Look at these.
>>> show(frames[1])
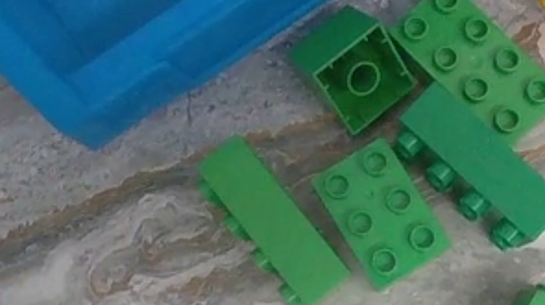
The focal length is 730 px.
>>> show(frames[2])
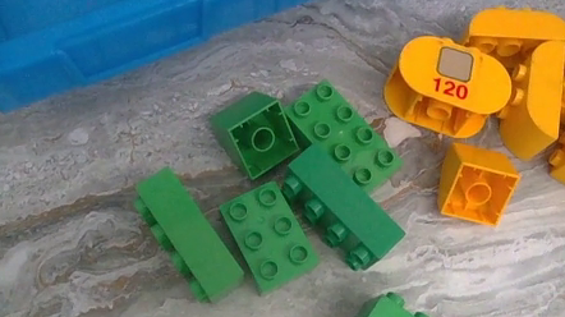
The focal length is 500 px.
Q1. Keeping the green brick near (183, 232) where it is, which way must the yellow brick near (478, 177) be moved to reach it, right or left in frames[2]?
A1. left

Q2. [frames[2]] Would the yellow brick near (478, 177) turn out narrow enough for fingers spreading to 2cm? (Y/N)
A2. N

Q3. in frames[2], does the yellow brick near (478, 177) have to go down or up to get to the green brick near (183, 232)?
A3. down

